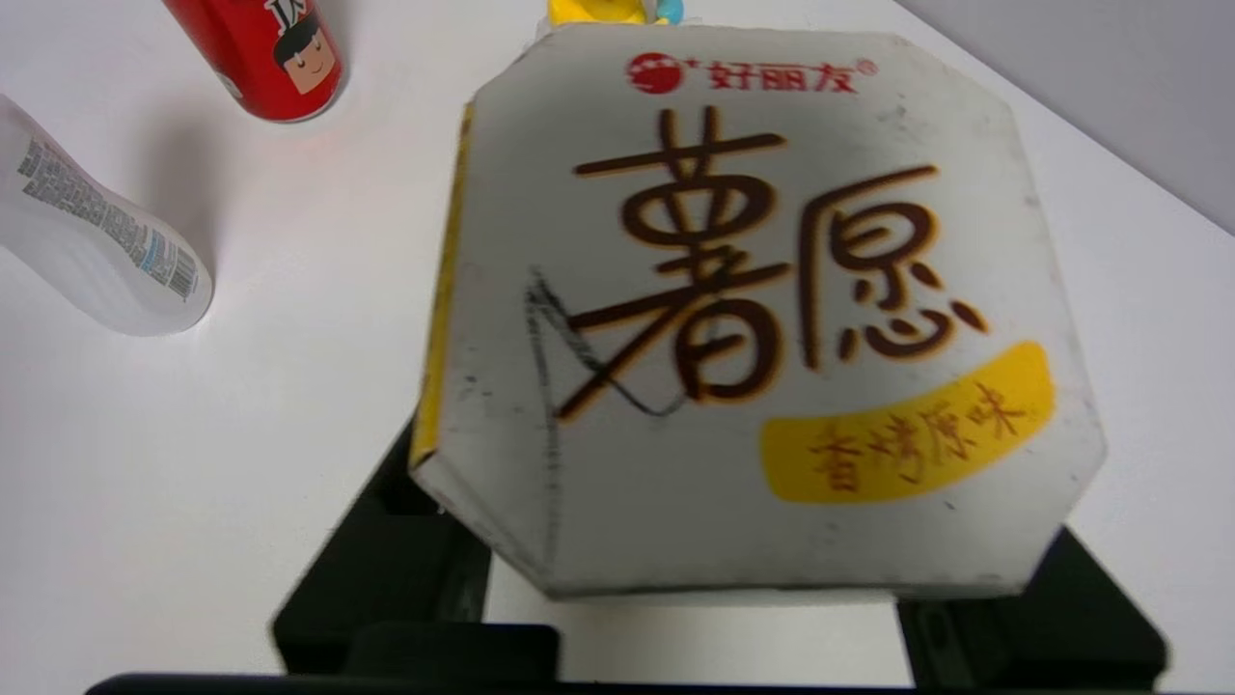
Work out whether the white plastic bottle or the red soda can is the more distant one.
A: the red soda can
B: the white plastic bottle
A: the red soda can
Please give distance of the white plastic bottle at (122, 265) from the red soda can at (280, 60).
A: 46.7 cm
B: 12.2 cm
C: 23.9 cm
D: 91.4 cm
B: 12.2 cm
